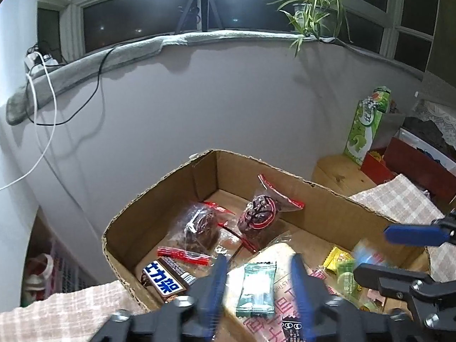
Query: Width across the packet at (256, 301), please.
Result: 2 centimetres.
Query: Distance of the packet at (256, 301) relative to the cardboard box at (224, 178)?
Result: 16 centimetres.
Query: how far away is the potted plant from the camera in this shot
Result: 35 centimetres.
